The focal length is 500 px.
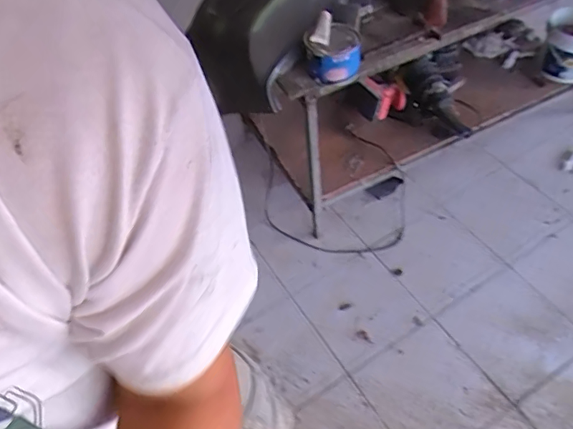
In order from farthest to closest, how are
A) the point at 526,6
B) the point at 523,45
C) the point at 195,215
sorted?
the point at 523,45 > the point at 526,6 > the point at 195,215

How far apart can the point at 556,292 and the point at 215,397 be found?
135.1cm

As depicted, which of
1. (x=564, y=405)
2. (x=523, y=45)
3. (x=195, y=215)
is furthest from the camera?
(x=523, y=45)

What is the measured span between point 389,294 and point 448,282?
177 mm

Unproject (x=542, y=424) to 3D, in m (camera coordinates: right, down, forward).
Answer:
(0.632, 0.519, 1.227)

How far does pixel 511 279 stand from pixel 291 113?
0.81 m

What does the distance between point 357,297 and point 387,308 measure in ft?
0.30

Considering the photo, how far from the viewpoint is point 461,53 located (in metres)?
1.83

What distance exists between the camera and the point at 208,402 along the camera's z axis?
34.3 centimetres

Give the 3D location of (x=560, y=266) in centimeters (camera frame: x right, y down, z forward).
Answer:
(81.8, 15.5, 148.6)

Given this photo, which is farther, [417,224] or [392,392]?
[417,224]

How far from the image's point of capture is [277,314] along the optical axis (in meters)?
1.49

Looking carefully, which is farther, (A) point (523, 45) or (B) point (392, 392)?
(A) point (523, 45)

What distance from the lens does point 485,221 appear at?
1607mm

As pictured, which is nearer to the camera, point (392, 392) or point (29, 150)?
point (29, 150)

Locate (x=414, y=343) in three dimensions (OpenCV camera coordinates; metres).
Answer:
(0.353, 0.357, 1.374)

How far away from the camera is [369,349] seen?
1381mm

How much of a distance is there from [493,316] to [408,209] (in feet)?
1.41

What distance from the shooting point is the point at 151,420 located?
34.2 centimetres

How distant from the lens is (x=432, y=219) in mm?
1615

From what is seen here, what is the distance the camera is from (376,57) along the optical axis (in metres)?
1.24

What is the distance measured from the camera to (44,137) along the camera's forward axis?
0.540 ft

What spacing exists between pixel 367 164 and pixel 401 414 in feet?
2.52
